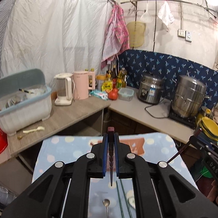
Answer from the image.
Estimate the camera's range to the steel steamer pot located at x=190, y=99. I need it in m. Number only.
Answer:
0.60
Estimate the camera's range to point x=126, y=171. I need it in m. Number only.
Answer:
0.06
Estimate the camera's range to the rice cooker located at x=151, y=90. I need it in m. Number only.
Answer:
0.88
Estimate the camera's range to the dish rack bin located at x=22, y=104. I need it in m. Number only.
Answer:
0.38
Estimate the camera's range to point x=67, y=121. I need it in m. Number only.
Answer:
0.59
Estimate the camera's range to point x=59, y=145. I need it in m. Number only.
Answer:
0.47
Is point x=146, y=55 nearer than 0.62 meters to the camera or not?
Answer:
No
